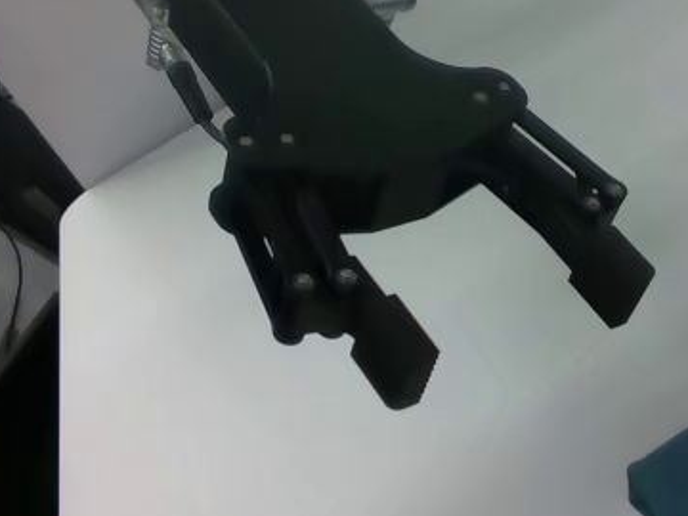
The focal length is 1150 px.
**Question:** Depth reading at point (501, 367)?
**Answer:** 454 mm

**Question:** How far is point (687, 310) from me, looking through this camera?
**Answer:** 421 mm

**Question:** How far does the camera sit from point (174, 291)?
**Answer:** 640 mm

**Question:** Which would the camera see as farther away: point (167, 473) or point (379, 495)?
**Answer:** point (167, 473)

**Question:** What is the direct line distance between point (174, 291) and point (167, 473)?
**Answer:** 144 mm

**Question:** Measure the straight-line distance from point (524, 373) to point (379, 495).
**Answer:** 71 mm

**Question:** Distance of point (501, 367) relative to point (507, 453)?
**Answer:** 44 mm

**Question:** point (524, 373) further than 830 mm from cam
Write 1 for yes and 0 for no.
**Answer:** 0

